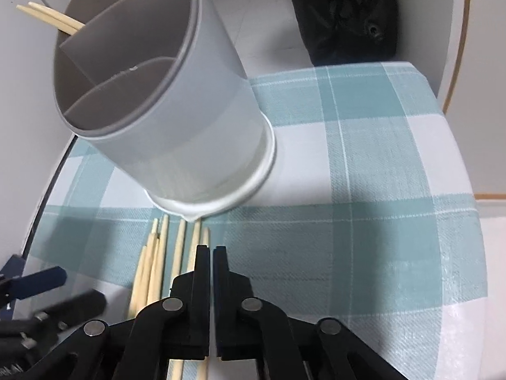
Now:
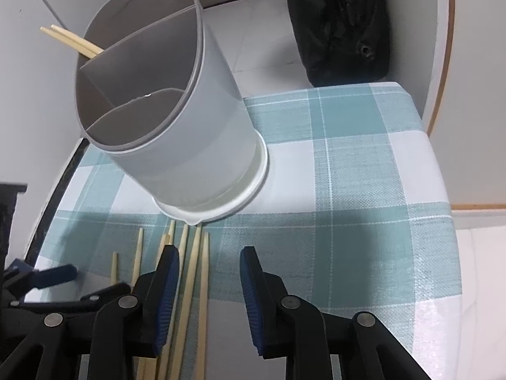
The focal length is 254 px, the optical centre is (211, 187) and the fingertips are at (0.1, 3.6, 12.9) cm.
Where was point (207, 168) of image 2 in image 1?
[205, 153]
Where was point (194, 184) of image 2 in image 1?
[191, 173]
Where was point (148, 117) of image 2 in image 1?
[133, 93]
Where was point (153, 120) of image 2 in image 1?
[139, 96]
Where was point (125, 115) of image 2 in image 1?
[108, 93]
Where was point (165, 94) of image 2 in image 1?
[153, 65]
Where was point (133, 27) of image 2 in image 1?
out of view
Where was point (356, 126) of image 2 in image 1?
[371, 108]
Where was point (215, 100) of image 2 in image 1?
[213, 75]
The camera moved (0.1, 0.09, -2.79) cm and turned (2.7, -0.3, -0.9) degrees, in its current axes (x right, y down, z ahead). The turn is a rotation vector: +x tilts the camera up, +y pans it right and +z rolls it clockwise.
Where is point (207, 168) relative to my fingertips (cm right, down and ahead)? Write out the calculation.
Match in image 1: (205, 153)
Lens distortion: small
Corrected for the turn = (205, 153) rotated by (-2.7, 0.3, 0.9) degrees = (207, 165)
Disparity in y = 165 - 168 = -3 px, too small to triangulate
Depth by eye ≈ 16.6 cm
Right of the camera = (x - centre x) · depth / focal length = (207 - 211) · 16.6 / 254 = -0.3 cm
Down from the camera = (y - centre y) · depth / focal length = (168 - 187) · 16.6 / 254 = -1.2 cm
From the fingertips = (right, down, depth) - fingertips = (-0.3, -1.2, 16.6) - (0.1, 3.6, 12.9) = (-0.4, -4.8, 3.7) cm
Is that point where the fingertips would close? no
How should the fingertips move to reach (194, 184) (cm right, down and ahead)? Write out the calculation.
Match in image 1: (191, 173)
Lens distortion: small
Corrected for the turn = (191, 173) rotated by (-2.7, 0.3, 0.9) degrees = (192, 185)
Disparity in x = 192 - 194 = -2 px, too small to triangulate
Depth by eye ≈ 17.4 cm
Right of the camera = (x - centre x) · depth / focal length = (194 - 211) · 17.4 / 254 = -1.2 cm
Down from the camera = (y - centre y) · depth / focal length = (184 - 187) · 17.4 / 254 = -0.2 cm
From the fingertips = (right, down, depth) - fingertips = (-1.2, -0.2, 17.4) - (0.1, 3.6, 12.9) = (-1.3, -3.8, 4.5) cm
Is that point where the fingertips would close? no
